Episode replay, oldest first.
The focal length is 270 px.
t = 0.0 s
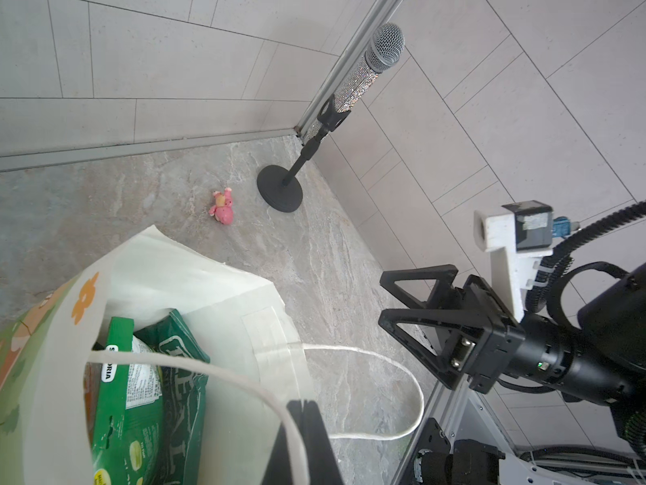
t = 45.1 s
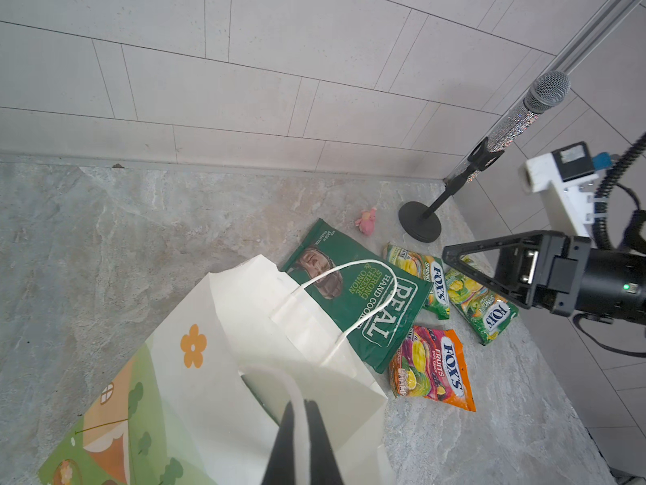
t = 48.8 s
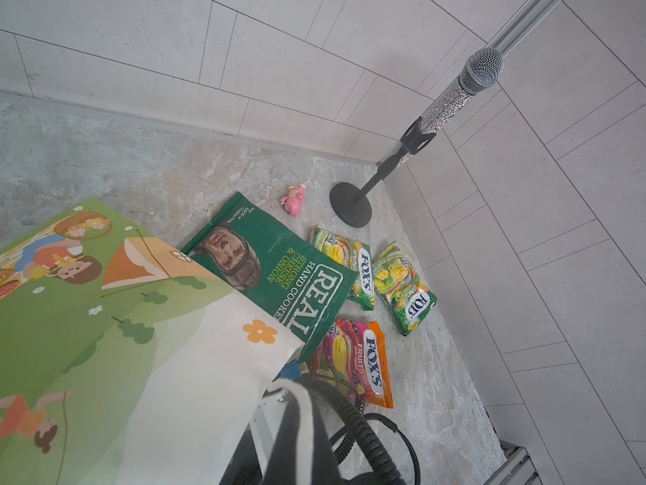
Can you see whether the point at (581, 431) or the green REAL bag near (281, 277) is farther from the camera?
The point at (581, 431)
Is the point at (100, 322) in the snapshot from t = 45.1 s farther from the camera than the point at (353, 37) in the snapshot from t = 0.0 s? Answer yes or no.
No
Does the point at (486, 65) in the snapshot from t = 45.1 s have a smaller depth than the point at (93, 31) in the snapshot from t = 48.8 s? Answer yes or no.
No
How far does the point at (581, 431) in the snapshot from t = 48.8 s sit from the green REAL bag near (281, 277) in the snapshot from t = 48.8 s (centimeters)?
63.3 cm
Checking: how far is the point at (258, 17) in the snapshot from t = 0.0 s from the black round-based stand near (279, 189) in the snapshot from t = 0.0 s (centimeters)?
28.7 cm
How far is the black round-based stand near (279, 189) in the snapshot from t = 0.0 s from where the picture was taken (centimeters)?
62.2 cm
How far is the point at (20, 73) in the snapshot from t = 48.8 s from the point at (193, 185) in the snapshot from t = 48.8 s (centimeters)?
27.3 cm
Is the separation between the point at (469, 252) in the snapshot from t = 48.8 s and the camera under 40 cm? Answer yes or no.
No
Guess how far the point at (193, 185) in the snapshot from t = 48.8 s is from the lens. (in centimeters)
46.3 cm
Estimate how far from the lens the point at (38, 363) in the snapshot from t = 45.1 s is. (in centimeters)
31.1 cm
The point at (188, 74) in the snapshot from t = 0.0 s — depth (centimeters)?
45.5 cm
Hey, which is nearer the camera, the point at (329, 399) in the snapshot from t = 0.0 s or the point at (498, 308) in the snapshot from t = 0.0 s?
The point at (498, 308) in the snapshot from t = 0.0 s
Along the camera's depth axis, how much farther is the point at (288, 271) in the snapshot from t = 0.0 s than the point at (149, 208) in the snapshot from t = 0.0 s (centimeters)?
12.3 cm
